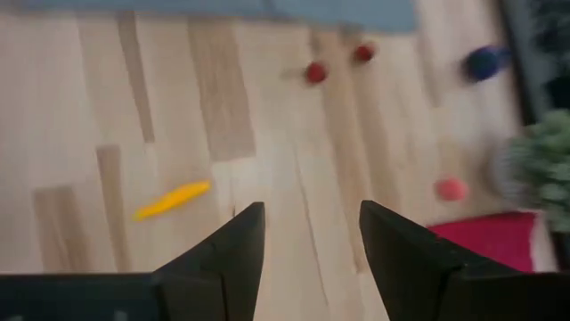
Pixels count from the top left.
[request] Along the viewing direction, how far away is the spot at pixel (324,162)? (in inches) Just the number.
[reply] 12.4
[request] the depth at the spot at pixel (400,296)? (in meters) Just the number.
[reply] 0.076
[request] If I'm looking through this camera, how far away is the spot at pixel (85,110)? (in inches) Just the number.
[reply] 9.0
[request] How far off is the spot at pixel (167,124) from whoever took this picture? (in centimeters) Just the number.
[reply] 25.3
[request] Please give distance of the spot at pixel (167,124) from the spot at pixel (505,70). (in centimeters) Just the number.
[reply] 55.8
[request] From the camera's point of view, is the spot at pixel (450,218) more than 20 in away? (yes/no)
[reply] no
